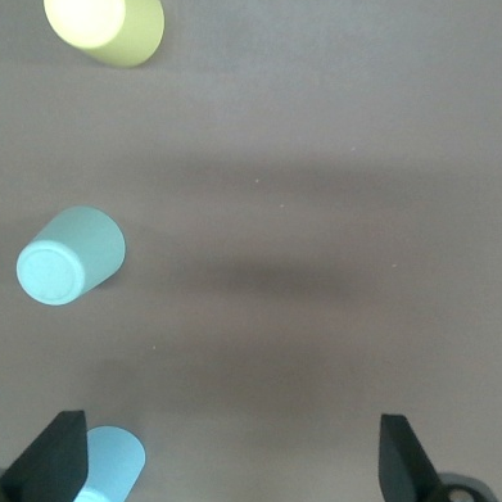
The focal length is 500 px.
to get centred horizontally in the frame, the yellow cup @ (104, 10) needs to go right.
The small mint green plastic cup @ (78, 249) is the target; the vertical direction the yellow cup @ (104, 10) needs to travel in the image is down.
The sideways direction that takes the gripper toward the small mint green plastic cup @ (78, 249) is left.
